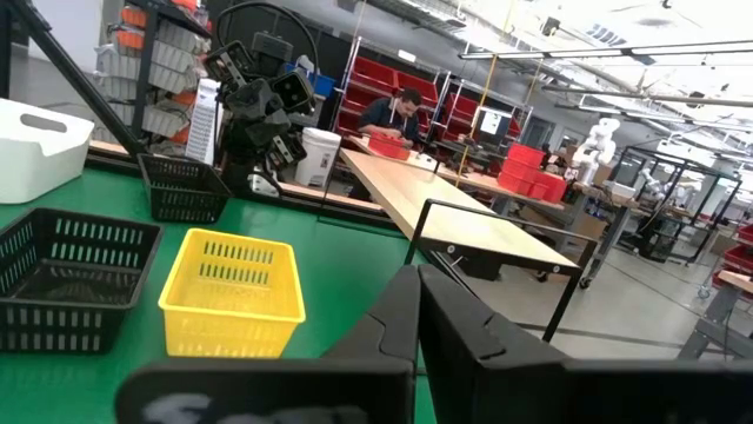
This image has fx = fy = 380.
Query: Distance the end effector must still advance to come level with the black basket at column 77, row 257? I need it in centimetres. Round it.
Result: 24 cm
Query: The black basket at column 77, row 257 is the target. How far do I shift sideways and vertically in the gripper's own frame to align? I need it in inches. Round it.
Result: 12 in left; 5 in down
